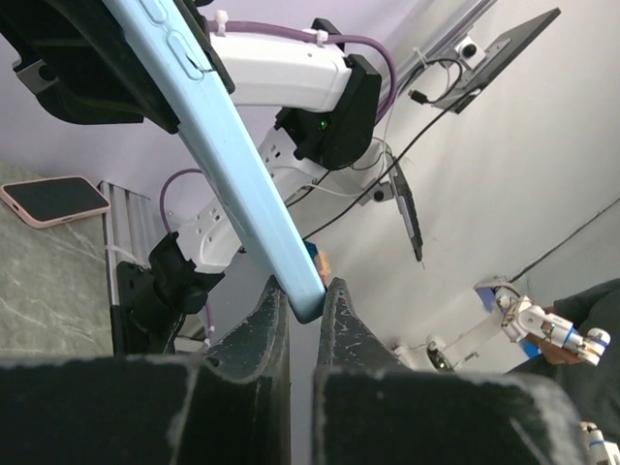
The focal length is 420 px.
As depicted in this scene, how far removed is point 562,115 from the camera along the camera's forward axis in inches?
56.79

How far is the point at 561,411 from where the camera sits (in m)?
0.03

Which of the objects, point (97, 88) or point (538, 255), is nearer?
point (97, 88)

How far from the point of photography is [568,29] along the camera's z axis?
1140 mm

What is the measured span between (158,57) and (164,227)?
0.72 m

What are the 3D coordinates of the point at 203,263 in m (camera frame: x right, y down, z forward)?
(-0.126, 0.038, 0.509)

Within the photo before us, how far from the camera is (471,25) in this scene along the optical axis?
75.4 centimetres

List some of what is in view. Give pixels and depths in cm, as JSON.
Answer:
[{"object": "light-blue phone case", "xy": [232, 165], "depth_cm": 11.5}, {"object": "pink-covered handset", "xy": [55, 199], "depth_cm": 62.6}]

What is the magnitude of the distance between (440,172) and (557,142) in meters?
0.56

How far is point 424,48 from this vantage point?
2.521 ft

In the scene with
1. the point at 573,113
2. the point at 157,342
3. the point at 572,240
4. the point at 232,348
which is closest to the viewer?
the point at 232,348

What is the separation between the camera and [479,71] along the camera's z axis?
2.373ft

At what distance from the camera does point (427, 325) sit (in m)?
2.41

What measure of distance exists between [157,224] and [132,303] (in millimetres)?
232

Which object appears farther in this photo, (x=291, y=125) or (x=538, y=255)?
(x=538, y=255)

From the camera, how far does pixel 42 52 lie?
156 mm

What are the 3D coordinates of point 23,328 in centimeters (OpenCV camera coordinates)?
(-31.3, 10.6, 47.0)

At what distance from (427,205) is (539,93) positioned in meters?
0.51
